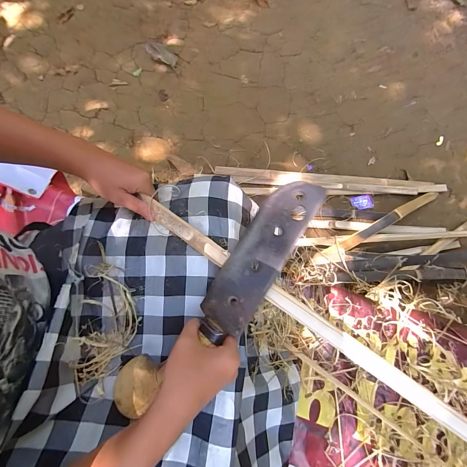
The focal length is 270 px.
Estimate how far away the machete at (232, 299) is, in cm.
34.2
